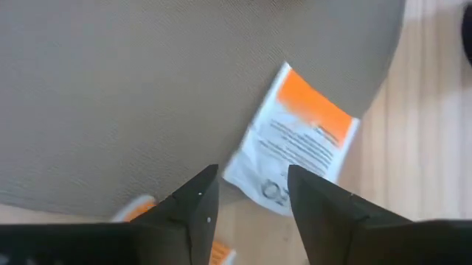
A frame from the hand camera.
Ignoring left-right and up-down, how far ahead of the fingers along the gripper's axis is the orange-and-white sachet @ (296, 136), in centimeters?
The orange-and-white sachet @ (296, 136) is 4.0 cm ahead.
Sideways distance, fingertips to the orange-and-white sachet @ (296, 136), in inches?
1.1 in right.
